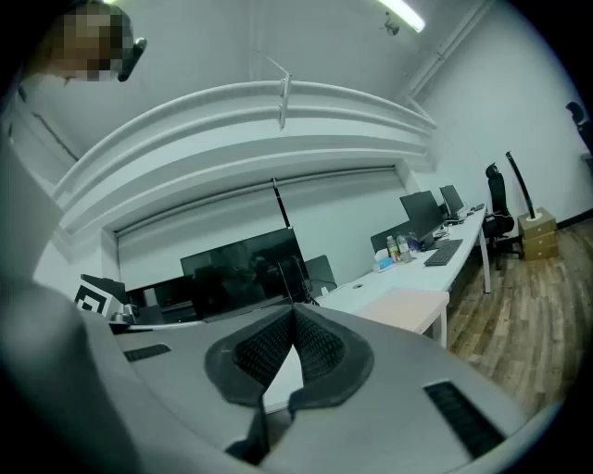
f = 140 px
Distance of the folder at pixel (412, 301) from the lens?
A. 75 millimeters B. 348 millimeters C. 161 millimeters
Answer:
B
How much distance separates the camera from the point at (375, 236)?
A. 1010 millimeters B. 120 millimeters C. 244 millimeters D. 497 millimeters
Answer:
A
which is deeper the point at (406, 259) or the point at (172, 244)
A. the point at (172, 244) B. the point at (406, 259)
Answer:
A
